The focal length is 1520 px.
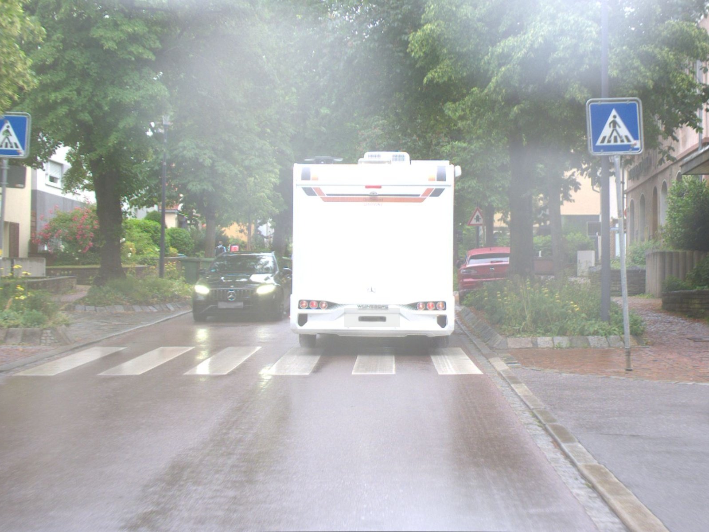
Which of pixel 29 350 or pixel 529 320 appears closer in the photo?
pixel 29 350

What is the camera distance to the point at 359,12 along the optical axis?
1093 inches

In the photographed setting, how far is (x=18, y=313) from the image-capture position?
23013 mm

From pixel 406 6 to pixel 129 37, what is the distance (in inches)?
259

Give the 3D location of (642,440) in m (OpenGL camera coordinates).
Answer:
(2.21, -1.32, -11.61)

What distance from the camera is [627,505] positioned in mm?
8860

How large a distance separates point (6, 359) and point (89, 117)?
1361cm

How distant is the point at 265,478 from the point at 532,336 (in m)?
12.9

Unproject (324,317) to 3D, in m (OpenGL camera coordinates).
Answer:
(-0.40, -0.68, -20.26)

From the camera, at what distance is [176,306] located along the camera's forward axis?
3460cm

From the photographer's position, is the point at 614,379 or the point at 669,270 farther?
the point at 669,270

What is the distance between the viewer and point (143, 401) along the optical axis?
1482 cm

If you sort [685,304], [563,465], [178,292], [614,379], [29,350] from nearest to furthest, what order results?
1. [563,465]
2. [614,379]
3. [29,350]
4. [685,304]
5. [178,292]

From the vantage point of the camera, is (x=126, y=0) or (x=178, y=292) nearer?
(x=126, y=0)

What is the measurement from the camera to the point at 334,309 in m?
20.3

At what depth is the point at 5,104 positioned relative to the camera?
18.3m

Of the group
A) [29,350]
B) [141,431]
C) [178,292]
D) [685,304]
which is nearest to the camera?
[141,431]

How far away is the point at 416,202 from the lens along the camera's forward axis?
66.6 ft

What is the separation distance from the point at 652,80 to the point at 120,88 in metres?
12.7

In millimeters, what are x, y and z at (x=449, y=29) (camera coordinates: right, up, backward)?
(1593, 3913, -25293)

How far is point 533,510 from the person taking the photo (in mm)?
8665

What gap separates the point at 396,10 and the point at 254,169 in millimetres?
25905

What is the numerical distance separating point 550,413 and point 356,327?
7.10 m
